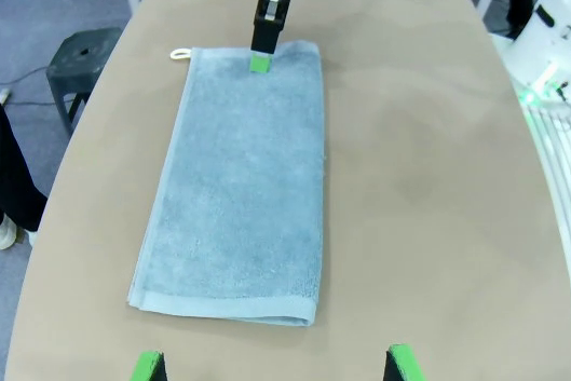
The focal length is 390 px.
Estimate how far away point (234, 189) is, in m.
0.39
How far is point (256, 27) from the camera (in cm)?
37.8
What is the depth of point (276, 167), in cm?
39.9
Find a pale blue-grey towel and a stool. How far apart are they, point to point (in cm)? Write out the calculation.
Pale blue-grey towel: at (244, 189), depth ≈ 38.7 cm
Stool: at (93, 62), depth ≈ 111.2 cm
Difference across the image ≈ 81.4 cm
Depth difference = 111.2 - 38.7 = 72.5 cm
Distance = √(difference across the image² + depth difference²) = √(81.4² + 72.5²) = 109.0 cm
